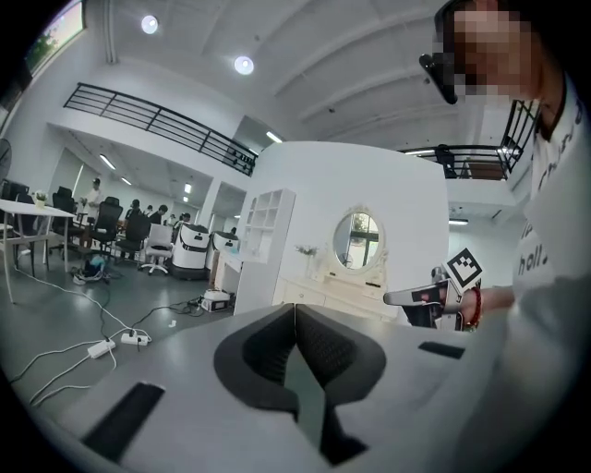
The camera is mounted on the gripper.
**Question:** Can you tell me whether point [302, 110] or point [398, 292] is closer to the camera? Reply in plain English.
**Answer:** Point [398, 292] sits closer.

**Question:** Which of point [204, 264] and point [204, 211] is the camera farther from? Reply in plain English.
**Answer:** The more distant is point [204, 211].

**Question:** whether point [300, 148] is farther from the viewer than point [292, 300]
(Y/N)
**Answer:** Y.

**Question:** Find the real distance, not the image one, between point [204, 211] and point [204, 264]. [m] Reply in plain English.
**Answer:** I get 1.35 meters.

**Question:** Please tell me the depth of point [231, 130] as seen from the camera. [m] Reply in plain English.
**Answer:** The camera is 3.42 meters from point [231, 130].

